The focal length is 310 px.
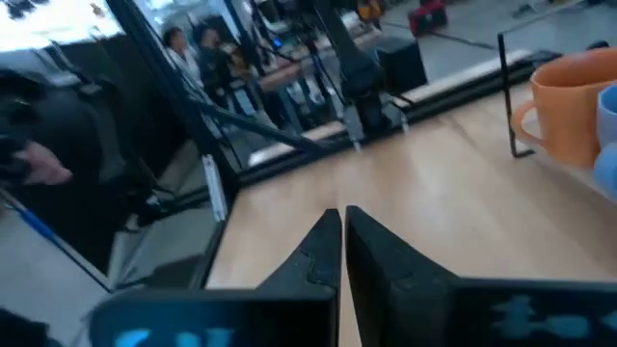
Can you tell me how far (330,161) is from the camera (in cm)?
68.8

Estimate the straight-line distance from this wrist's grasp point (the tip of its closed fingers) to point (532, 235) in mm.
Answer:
333

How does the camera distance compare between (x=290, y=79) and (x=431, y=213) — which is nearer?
(x=431, y=213)

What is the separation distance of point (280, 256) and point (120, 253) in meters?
2.86

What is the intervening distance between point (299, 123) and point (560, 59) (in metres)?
2.20

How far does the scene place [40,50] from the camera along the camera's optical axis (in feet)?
10.23

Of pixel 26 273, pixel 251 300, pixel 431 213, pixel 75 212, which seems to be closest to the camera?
pixel 251 300

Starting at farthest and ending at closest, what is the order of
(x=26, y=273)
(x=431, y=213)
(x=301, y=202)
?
1. (x=26, y=273)
2. (x=301, y=202)
3. (x=431, y=213)

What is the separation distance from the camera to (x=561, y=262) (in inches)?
11.90

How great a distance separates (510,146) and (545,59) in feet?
0.97

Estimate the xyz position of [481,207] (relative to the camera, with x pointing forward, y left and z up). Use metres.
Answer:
(0.402, -0.225, -0.043)

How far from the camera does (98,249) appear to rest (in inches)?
102.66

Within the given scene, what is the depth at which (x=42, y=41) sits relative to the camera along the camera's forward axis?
3138 millimetres

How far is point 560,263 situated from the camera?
303 mm

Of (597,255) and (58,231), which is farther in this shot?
(58,231)

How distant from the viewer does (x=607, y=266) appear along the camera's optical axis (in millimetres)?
284

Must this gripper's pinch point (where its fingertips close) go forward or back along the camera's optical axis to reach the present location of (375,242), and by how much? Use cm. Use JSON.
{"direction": "back", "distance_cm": 3.0}

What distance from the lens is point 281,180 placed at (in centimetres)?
70.7

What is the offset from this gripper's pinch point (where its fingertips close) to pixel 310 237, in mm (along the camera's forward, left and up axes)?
(-28, 10, 2)

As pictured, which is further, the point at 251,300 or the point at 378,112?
the point at 378,112

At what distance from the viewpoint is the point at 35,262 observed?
7.247ft

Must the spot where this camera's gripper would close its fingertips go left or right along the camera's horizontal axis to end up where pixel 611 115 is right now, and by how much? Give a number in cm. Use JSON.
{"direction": "right", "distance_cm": 22.9}

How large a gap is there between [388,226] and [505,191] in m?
0.16

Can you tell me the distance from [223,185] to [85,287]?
2448 millimetres

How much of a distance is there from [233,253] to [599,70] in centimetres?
54.3

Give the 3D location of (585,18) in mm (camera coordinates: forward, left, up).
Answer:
(2898, -2599, 1460)

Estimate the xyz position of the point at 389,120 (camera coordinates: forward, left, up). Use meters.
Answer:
(0.690, -0.181, 0.119)
